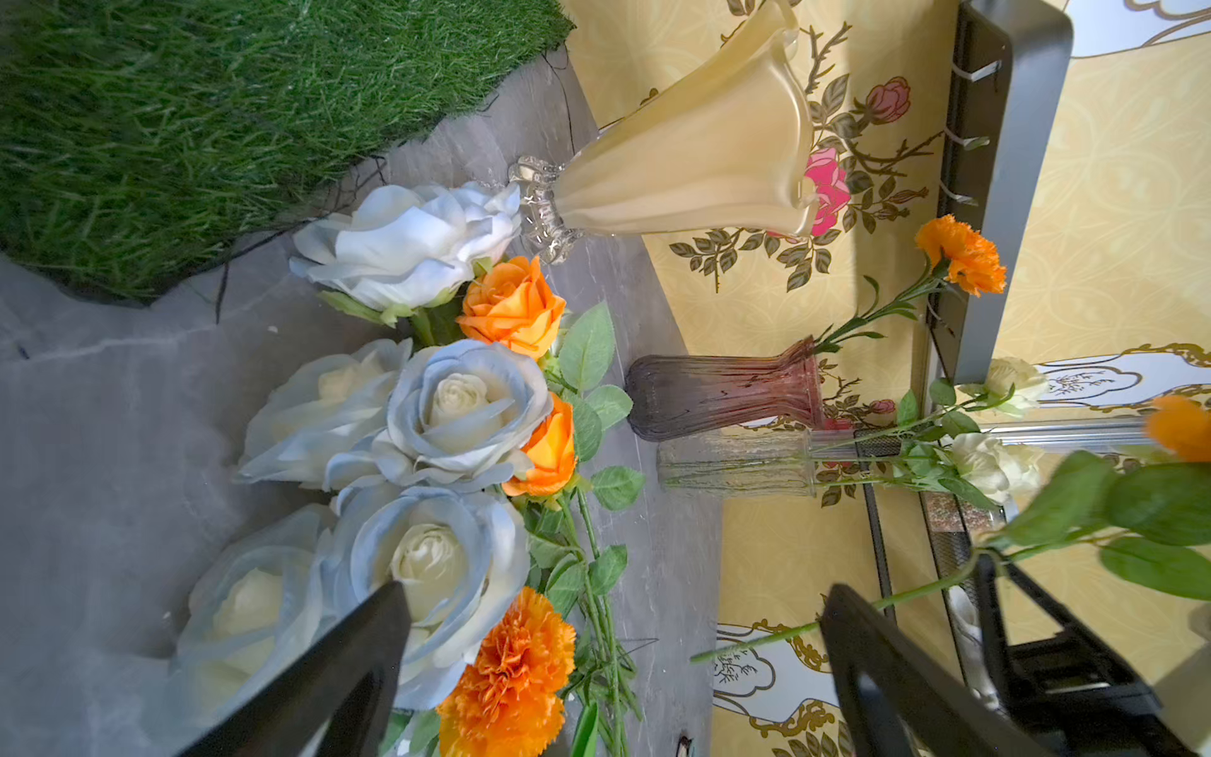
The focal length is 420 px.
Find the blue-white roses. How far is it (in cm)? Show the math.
Pixel: (453, 412)
Opposite edges: (439, 485), (443, 347)
Size in the image = √((443 - 439)² + (485 - 347)²) = 138 px
Real size ≈ 5.8 cm
Depth = focal length · real size / size in the image = 420 · 5.8 / 138 = 17.7 cm
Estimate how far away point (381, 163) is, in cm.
25.0
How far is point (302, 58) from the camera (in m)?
0.203
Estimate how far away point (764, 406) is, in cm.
46.3
